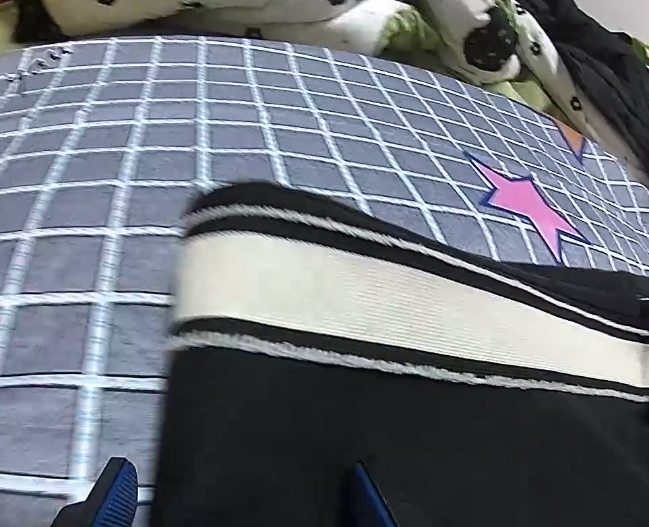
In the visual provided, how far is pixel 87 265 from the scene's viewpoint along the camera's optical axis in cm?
15.5

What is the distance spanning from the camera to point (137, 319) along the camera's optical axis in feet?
0.470

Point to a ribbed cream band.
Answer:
(383, 304)

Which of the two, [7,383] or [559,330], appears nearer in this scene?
[7,383]

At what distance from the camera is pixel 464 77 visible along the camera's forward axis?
575 mm

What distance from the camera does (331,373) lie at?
4.78 inches

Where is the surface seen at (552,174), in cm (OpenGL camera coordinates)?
(24.6, 10.7, -39.2)

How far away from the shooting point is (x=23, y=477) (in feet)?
0.292

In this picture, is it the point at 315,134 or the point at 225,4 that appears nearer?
the point at 315,134

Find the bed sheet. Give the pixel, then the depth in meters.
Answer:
(13,297), 0.134 meters

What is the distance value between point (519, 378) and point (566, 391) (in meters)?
0.032

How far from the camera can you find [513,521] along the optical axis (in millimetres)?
112

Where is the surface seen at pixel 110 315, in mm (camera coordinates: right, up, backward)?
(-80, -17, -141)

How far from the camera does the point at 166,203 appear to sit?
0.194 meters

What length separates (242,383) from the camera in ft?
0.364

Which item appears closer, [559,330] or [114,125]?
[559,330]

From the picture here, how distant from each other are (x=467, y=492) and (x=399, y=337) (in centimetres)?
5.6

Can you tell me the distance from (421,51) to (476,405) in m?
0.558

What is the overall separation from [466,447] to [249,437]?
7.4cm
